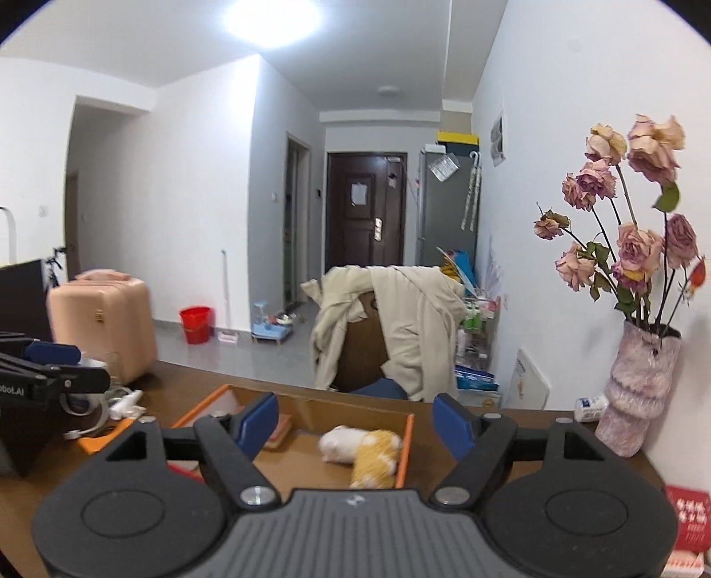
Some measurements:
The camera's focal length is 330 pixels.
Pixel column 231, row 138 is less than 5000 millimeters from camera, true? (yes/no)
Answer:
Yes.
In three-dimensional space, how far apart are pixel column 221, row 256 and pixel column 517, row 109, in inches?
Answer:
102.5 inches.
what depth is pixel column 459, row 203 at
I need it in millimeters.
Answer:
2717 millimeters.
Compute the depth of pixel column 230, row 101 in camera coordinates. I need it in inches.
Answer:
92.2 inches.
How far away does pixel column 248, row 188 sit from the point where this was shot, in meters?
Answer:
2.571 meters.
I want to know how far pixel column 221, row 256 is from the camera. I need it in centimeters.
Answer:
278.3 centimeters.
